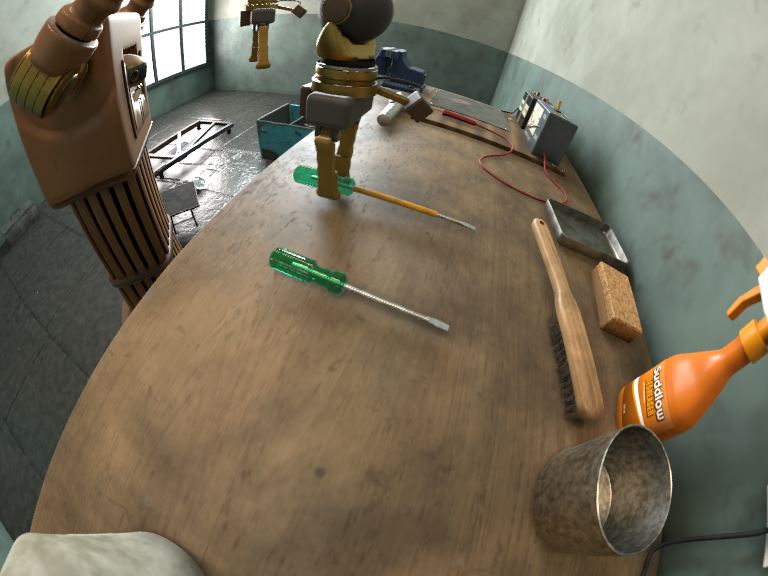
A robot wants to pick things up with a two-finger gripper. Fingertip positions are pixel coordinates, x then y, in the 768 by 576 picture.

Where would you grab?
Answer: [[347, 309], [362, 281]]

